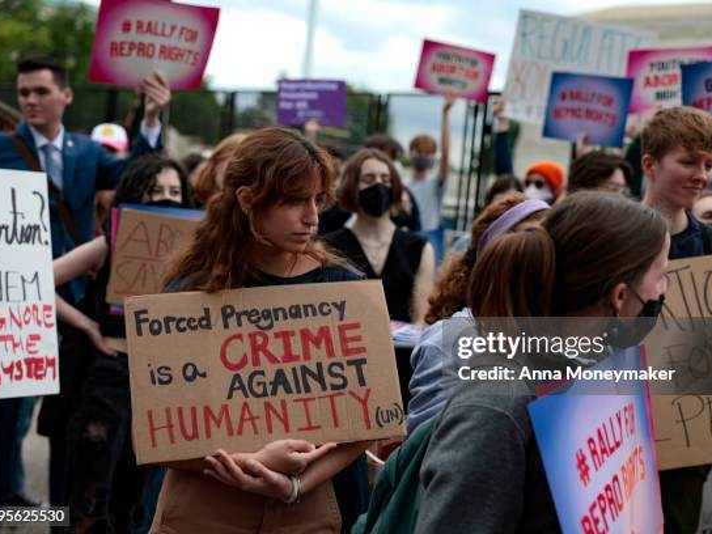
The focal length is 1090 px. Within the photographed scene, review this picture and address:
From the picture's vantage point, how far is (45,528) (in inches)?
199

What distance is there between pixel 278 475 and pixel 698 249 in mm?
1887

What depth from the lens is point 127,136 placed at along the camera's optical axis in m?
11.9

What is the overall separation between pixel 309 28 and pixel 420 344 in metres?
18.5

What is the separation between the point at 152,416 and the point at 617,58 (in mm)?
7145

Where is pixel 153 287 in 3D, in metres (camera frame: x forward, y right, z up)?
(4.54, -0.84, -0.08)

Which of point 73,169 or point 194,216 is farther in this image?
point 73,169

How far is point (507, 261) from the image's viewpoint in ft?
6.68

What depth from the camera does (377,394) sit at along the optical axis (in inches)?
115

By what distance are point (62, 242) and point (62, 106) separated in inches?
30.3

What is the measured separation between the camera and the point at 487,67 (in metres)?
9.40

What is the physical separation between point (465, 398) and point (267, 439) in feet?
3.38

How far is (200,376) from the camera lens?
2.86 metres

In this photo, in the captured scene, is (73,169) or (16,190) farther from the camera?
(73,169)

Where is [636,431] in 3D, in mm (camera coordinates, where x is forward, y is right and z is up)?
(2215, 574, -336)

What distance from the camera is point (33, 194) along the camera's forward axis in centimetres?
427

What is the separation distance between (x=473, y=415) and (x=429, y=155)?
7.41 metres

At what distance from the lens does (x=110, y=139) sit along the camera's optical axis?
33.2 feet

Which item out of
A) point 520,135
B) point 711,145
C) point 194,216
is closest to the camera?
point 711,145

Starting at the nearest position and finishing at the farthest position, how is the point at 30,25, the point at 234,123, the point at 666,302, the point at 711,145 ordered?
the point at 666,302 → the point at 711,145 → the point at 234,123 → the point at 30,25

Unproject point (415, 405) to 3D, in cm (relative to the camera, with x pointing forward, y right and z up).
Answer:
(296, 16, -38)

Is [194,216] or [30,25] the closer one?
[194,216]

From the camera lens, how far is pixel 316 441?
288cm
